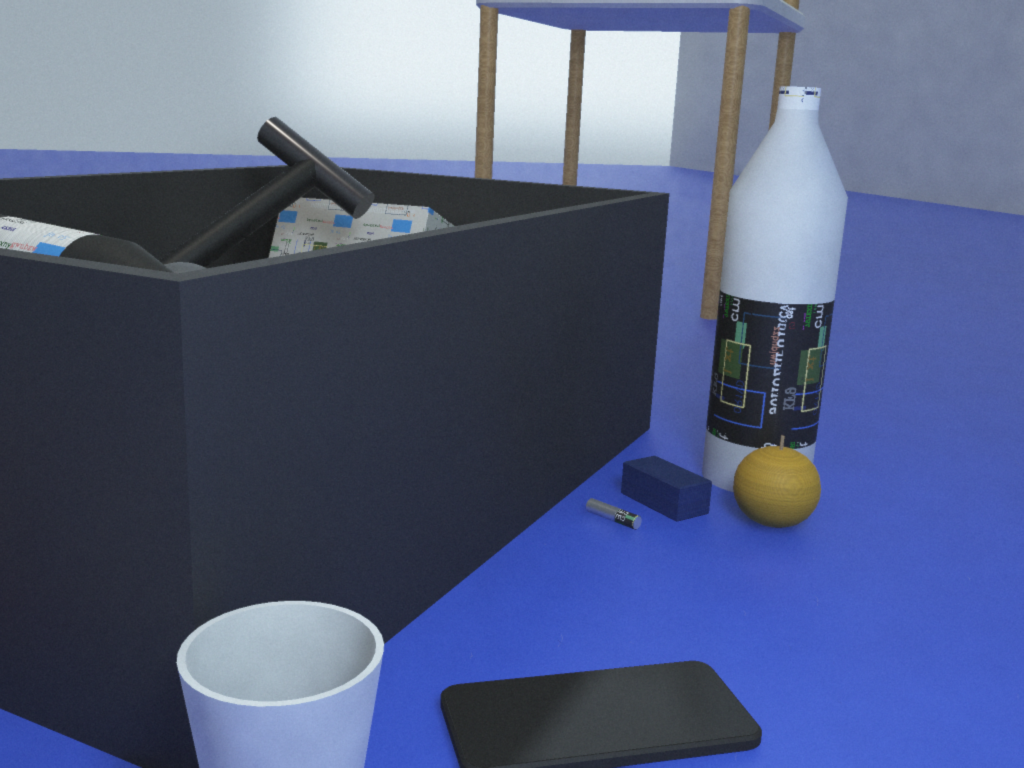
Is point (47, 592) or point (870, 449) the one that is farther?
point (870, 449)

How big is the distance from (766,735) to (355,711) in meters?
0.221

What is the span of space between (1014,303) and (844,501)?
1.142 meters

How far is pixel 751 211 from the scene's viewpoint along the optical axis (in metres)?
0.750

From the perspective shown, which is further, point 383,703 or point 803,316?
point 803,316

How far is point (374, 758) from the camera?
0.457 m

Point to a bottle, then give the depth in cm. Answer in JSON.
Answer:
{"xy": [776, 293], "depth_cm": 75.2}

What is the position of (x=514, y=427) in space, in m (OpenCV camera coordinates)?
(0.002, 0.029, 0.667)

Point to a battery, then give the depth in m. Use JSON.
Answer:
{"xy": [613, 513], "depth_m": 0.727}

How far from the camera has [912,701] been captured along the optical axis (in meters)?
0.522

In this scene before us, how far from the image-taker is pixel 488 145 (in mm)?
1566

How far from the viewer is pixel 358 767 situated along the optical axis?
0.388 metres

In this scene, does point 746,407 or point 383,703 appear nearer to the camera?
point 383,703

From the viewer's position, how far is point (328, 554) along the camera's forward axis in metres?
0.489

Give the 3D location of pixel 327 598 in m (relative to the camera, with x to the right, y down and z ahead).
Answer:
(-0.091, 0.105, 0.495)

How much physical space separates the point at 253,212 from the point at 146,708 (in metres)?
0.470

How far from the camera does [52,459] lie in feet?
1.392

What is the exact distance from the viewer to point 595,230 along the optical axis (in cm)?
74.5

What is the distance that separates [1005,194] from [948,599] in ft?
11.261
